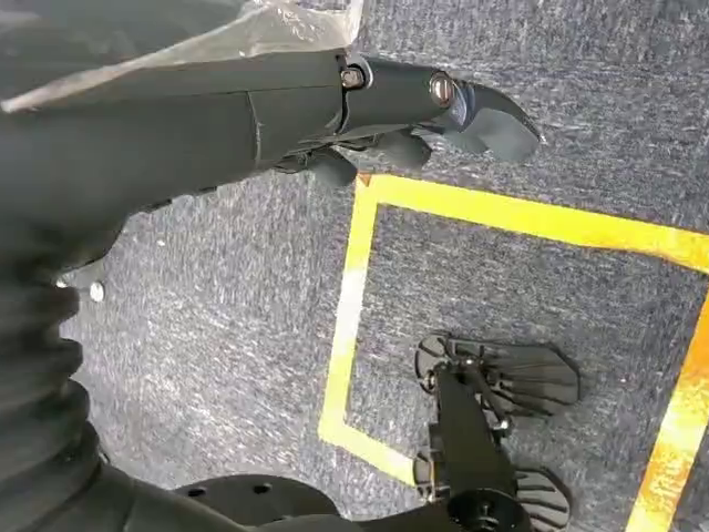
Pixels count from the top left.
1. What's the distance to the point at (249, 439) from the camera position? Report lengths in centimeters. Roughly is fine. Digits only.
106
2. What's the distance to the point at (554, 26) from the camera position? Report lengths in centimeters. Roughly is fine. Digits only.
59
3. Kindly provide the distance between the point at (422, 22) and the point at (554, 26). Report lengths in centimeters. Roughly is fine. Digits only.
19
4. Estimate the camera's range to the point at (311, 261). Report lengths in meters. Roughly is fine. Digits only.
0.88
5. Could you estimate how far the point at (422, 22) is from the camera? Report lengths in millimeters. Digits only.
687
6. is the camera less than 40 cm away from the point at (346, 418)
no
